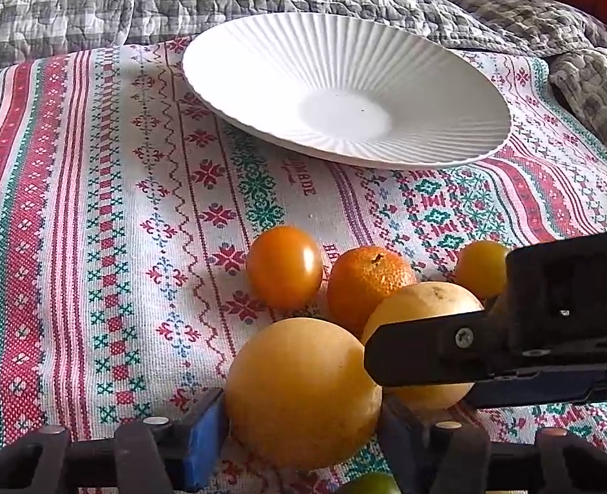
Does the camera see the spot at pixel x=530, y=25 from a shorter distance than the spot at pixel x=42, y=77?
Nope.
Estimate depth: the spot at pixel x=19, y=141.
261 millimeters, roughly.
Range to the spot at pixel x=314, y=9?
Looks like 399 millimeters.
